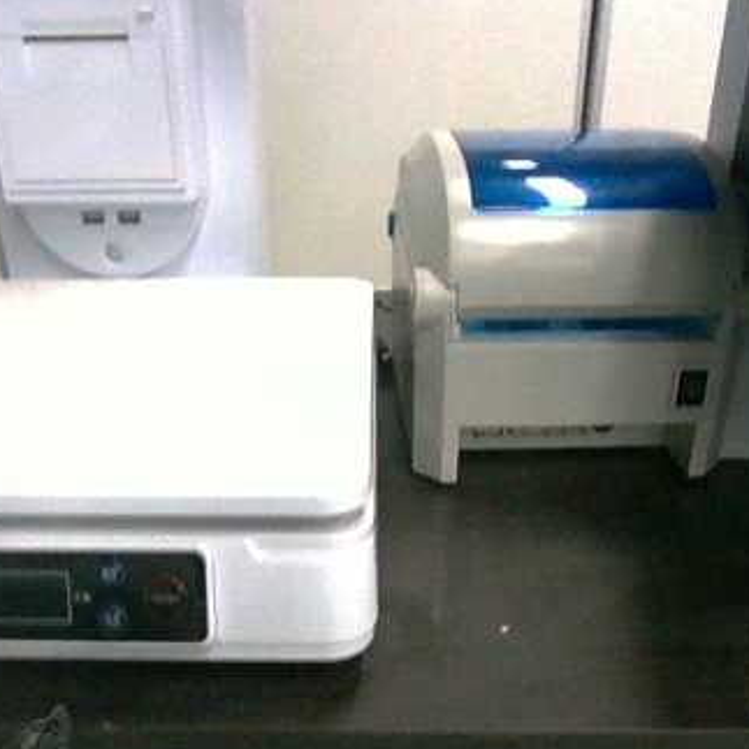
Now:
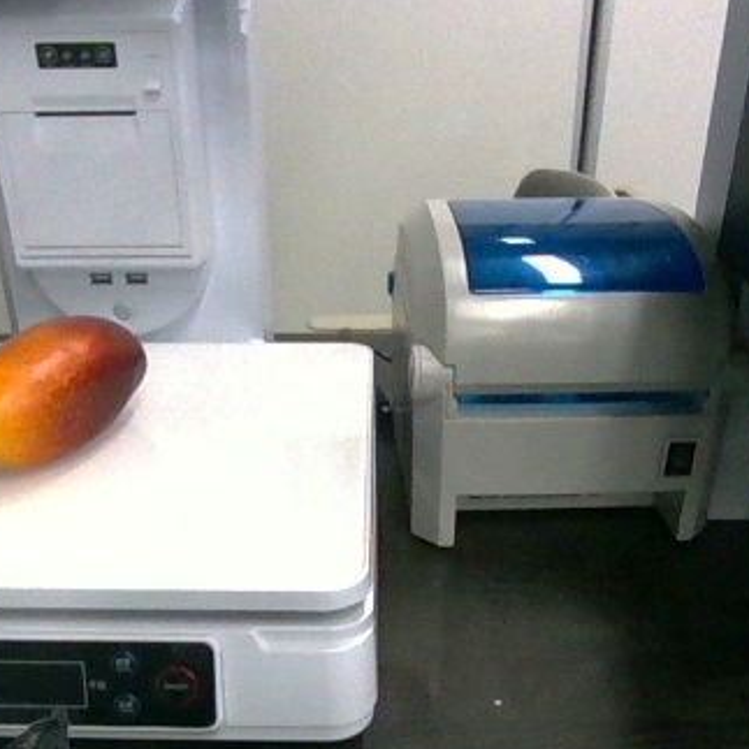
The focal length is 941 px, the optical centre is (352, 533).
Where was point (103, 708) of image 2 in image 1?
[88, 622]
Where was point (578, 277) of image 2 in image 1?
[585, 197]
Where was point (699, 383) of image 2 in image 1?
[711, 308]
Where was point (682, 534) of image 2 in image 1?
[694, 470]
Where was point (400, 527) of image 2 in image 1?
[400, 467]
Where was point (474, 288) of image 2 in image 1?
[478, 206]
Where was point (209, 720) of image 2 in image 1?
[201, 635]
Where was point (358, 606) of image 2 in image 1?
[358, 512]
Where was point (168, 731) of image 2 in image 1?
[157, 648]
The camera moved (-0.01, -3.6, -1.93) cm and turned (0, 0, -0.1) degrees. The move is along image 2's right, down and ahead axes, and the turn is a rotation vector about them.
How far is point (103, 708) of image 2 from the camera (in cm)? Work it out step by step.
Same point in image 1: (88, 622)
Lens distortion: small
Without the rotation = (88, 622) rotated by (0, 0, 0.1) degrees = (88, 622)
Shift in y = 622 - 708 = -86 px
Pixels from centre = 622 - 533 = 89 px
Depth = (focal length * move down - pixels from centre * move ahead) / shift = (941 * (-3.6) - 89 * (-1.93)) / (-86) = (-3387.6 - (-171.77)) / (-86) = -3215.83 / (-86) = 37.4 cm
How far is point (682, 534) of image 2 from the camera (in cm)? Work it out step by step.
Same point in image 1: (694, 470)
Lens distortion: small
Without the rotation = (694, 470) rotated by (0, 0, 0.1) degrees = (694, 471)
Shift in y = 471 - 534 = -63 px
Pixels from centre = 471 - 533 = -62 px
Depth = (focal length * move down - pixels from centre * move ahead) / shift = (941 * (-3.6) - (-62) * (-1.93)) / (-63) = (-3387.6 - 119.66) / (-63) = -3507.26 / (-63) = 55.7 cm
